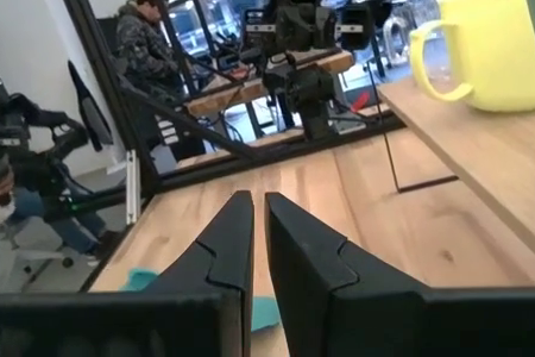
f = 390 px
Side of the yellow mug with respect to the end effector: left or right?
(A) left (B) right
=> (B) right
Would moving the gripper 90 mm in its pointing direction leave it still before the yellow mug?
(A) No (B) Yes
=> (B) Yes
